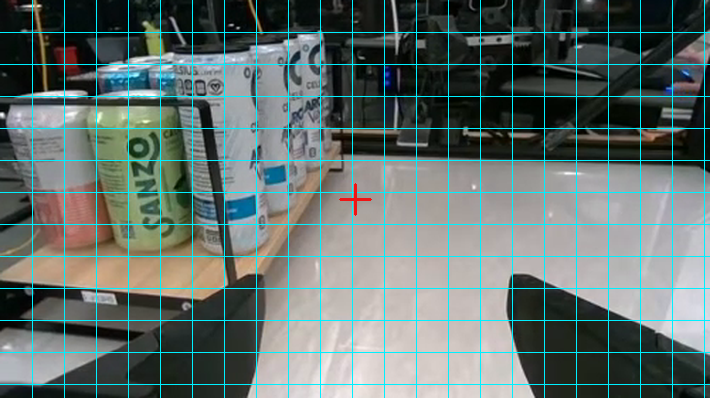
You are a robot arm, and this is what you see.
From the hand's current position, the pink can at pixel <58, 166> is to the left.
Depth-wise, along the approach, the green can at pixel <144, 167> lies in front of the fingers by 23.8cm.
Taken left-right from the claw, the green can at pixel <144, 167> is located 15.9cm left.
